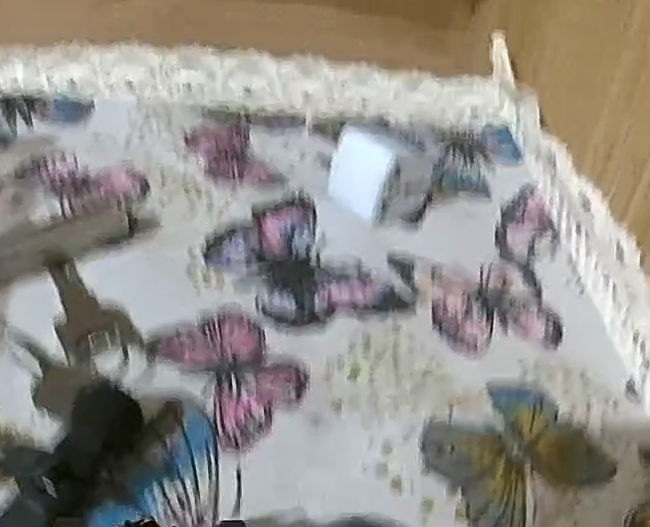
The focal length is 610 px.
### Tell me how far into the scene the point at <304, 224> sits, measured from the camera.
about 0.264 metres

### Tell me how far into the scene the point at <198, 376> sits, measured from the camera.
about 0.192 metres

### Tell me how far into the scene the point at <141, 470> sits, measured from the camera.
about 0.162 metres

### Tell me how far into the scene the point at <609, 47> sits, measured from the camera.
about 0.254 metres

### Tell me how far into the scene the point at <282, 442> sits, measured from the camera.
about 0.179 metres

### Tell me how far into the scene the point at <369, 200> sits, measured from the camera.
about 0.268 metres

